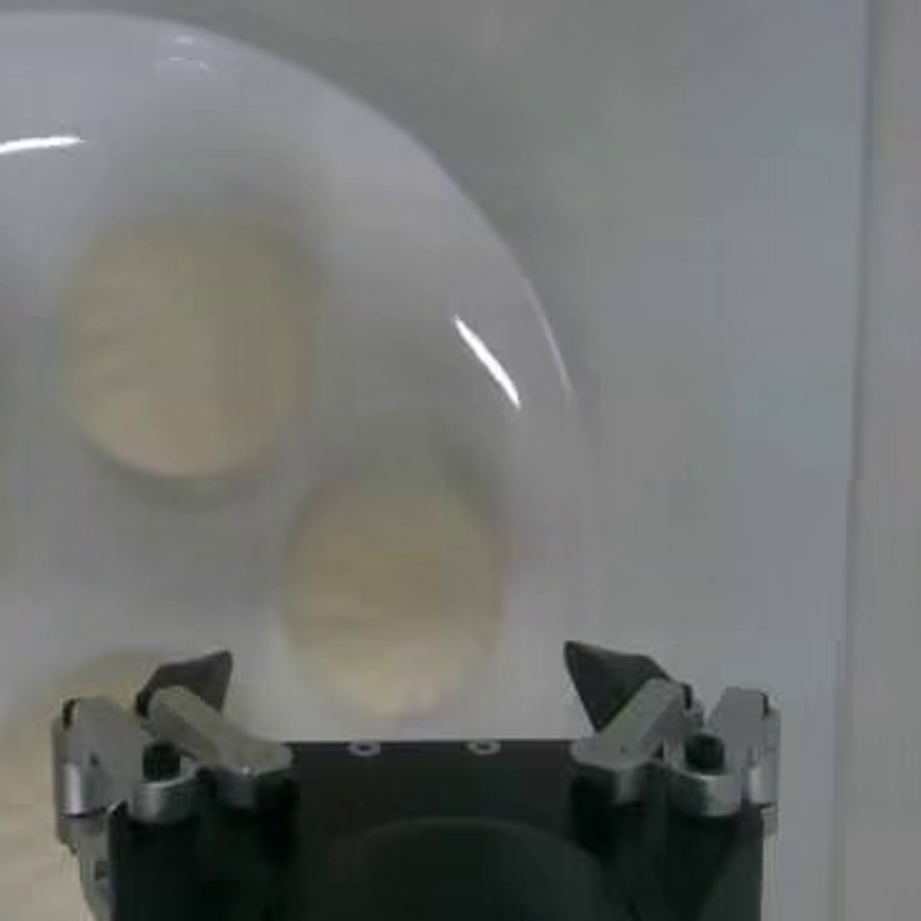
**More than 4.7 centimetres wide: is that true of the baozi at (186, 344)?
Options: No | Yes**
Yes

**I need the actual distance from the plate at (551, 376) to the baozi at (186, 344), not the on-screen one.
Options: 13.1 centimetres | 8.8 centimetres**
13.1 centimetres

